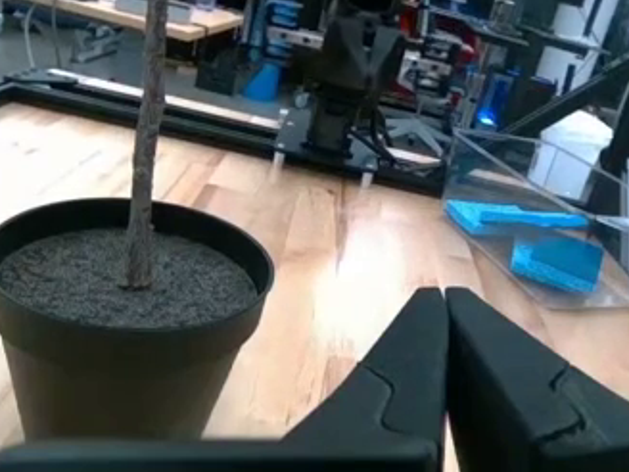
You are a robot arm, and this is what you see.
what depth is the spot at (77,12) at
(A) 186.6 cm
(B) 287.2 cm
A
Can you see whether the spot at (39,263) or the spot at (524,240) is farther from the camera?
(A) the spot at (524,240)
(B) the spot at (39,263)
A
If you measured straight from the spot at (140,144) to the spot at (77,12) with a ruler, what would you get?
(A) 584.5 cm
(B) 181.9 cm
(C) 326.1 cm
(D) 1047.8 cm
B
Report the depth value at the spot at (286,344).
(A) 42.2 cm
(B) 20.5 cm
A
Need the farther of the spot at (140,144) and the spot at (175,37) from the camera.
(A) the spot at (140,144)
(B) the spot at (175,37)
B
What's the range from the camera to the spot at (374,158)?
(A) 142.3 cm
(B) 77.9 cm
B
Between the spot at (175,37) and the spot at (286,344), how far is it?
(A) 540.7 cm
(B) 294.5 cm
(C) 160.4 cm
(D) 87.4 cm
C
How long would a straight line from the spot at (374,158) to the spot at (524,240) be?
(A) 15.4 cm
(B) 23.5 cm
B
